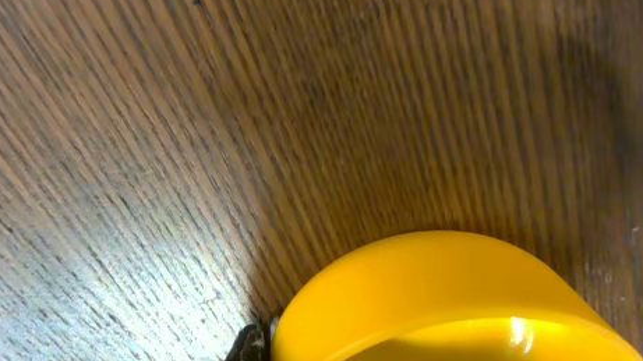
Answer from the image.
If you measured from the camera, would the spot at 197,354 or the spot at 233,174 be closer?
Answer: The spot at 233,174
Point to the yellow cup, then give the depth in mm.
Answer: 469,335, 106 millimeters
What distance separates the spot at 409,109 from the camera?
Answer: Approx. 80 millimeters
